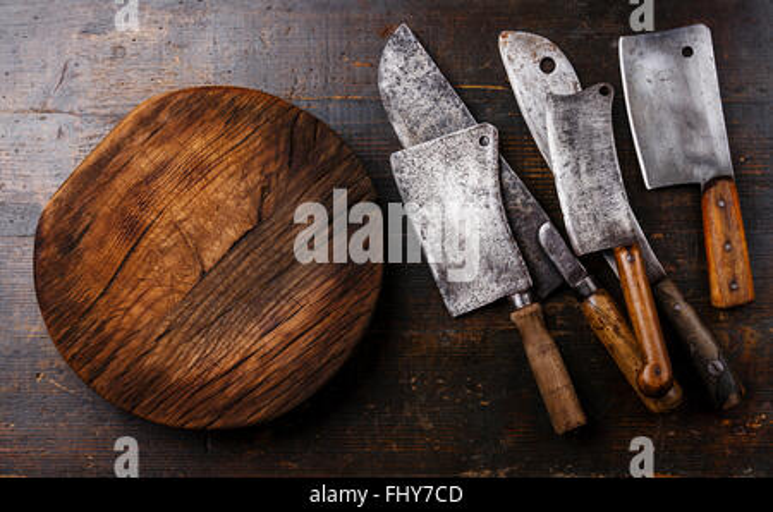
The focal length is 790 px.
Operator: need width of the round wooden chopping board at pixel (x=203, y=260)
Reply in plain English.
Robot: For the round wooden chopping board at pixel (x=203, y=260), the width is 33.1 cm.
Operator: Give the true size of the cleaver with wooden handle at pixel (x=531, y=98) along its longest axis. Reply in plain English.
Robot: Tip to tip, the cleaver with wooden handle at pixel (x=531, y=98) measures about 44.2 cm.
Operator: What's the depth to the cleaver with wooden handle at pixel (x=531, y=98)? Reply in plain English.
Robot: Relative to the camera, the cleaver with wooden handle at pixel (x=531, y=98) sits at a depth of 80.9 cm.
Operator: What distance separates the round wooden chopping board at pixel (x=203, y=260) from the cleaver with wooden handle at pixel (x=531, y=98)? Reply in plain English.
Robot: The round wooden chopping board at pixel (x=203, y=260) and the cleaver with wooden handle at pixel (x=531, y=98) are 36.8 cm apart.
